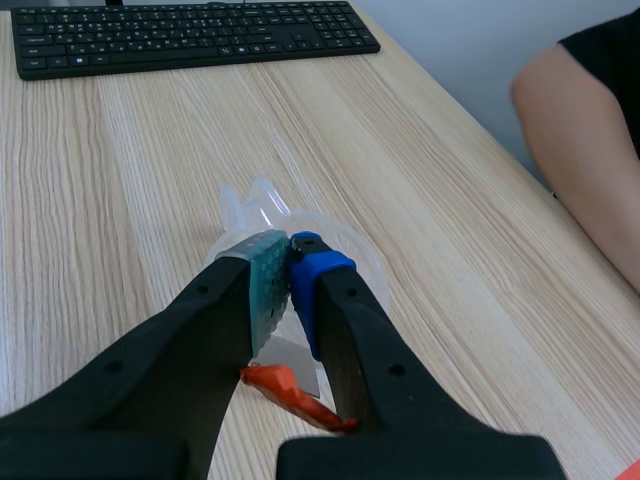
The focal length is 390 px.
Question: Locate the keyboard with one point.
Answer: (190, 35)

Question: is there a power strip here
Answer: no

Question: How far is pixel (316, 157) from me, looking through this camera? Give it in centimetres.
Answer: roughly 38 centimetres

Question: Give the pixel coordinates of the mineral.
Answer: not in this picture

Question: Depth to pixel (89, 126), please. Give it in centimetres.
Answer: roughly 36 centimetres

